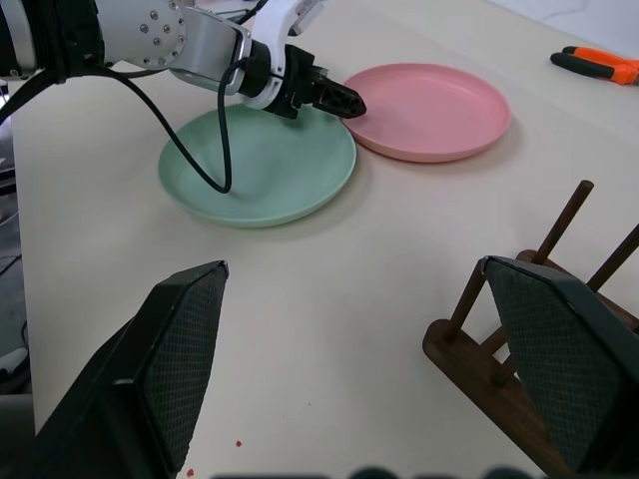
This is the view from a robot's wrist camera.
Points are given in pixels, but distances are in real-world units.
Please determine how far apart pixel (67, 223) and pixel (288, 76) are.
Straight line: 241 millimeters.

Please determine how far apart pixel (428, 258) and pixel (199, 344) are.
Straight line: 266 millimeters.

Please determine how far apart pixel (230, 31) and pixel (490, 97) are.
Straight line: 309 millimeters.

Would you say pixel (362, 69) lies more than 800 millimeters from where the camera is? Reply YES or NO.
NO

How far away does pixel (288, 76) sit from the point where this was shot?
The camera is 361 millimeters from pixel (288, 76).

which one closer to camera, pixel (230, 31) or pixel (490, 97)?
I'd say pixel (230, 31).

